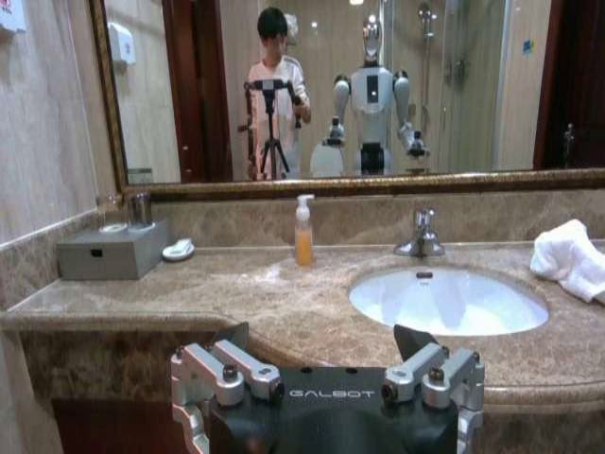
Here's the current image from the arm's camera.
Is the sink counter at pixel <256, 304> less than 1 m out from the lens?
Yes
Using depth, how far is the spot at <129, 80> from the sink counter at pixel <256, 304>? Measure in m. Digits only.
0.99
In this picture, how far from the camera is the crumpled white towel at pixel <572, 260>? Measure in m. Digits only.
0.70
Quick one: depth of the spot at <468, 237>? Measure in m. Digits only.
0.98
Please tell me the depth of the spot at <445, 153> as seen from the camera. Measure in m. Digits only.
3.15
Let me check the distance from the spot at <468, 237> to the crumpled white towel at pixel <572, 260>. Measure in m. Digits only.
0.29
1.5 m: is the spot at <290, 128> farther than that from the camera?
Yes
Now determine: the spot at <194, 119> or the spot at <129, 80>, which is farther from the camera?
spot at <194, 119>
